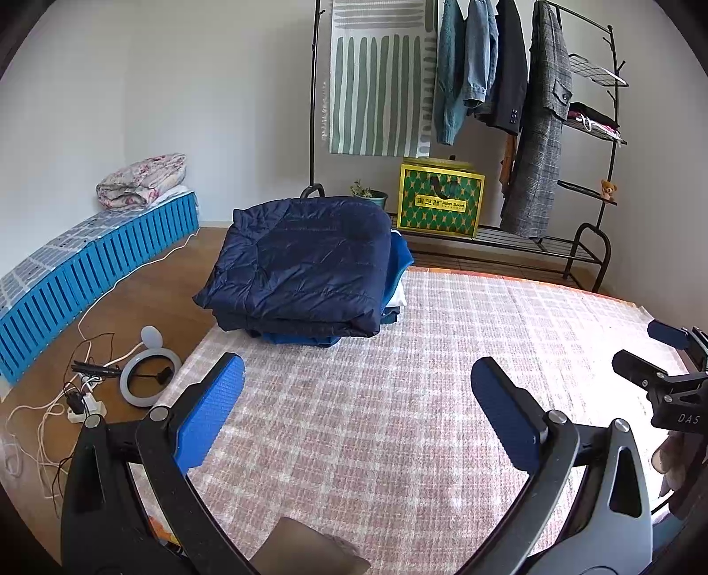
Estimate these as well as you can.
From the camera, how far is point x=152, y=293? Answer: 109.0cm
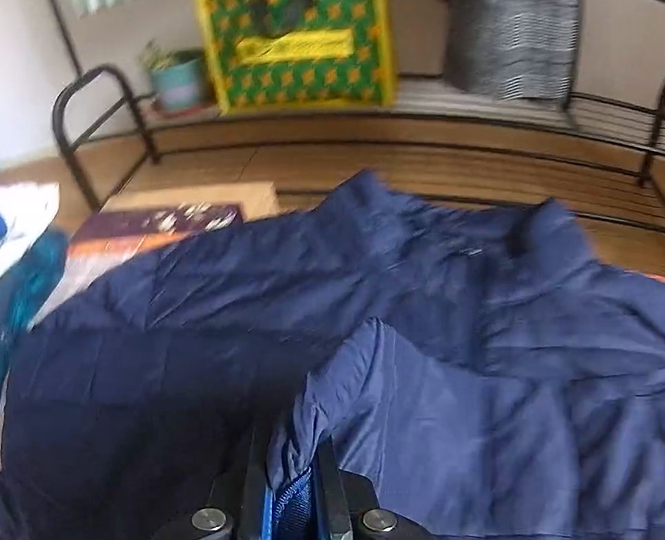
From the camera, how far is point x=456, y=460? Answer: 19.9cm
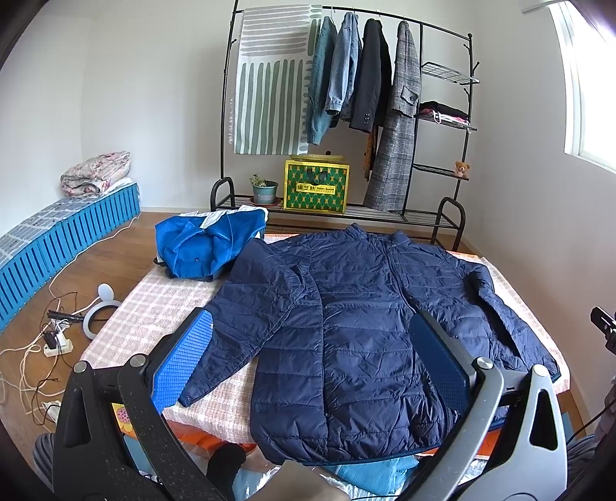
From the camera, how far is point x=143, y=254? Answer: 122.4cm
